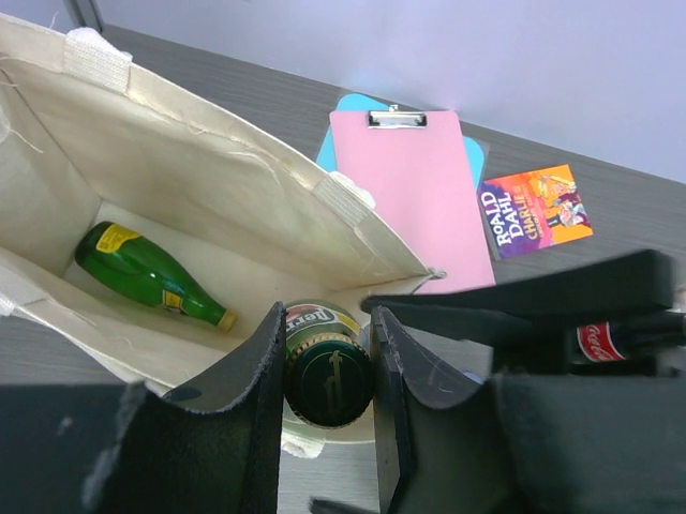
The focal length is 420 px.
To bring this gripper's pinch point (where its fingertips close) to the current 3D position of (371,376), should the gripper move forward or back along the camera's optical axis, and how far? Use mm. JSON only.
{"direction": "back", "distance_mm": 28}

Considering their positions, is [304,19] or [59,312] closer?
[59,312]

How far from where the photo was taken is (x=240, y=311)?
528 mm

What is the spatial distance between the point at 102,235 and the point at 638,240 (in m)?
0.840

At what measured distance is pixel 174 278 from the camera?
476 millimetres

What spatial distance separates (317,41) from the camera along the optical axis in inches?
22.69

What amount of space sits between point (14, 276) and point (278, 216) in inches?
7.49

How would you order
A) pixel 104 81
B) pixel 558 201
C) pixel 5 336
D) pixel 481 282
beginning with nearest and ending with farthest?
pixel 104 81, pixel 5 336, pixel 481 282, pixel 558 201

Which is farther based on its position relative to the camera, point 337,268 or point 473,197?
point 473,197

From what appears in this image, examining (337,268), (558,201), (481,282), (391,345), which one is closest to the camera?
(391,345)

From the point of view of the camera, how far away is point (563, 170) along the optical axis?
28.16 inches

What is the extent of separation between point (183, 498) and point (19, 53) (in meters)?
0.328

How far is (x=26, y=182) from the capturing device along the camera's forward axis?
0.305 meters

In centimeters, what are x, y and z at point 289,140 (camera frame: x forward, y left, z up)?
(61.3, 7.9, 17.3)

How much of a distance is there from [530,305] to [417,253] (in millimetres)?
450

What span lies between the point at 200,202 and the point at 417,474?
43.3 centimetres

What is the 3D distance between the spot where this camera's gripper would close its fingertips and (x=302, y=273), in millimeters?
381

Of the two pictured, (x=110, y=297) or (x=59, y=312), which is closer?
(x=59, y=312)

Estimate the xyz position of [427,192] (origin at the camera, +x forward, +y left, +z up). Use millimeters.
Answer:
(644, -127, 103)

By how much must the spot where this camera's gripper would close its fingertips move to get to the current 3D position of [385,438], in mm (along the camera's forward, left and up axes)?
(-50, -13, -24)

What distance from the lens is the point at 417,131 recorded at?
0.667 metres

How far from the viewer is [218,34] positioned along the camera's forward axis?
584mm

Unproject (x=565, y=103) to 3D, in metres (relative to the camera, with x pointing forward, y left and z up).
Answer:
(0.639, -0.339, 0.239)

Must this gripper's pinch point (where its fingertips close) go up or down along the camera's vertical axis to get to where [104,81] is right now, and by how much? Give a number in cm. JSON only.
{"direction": "up", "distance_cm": 13.5}

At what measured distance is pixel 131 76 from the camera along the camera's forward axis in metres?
0.271

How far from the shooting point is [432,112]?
0.681 m

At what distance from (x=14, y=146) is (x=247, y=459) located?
1.014 ft
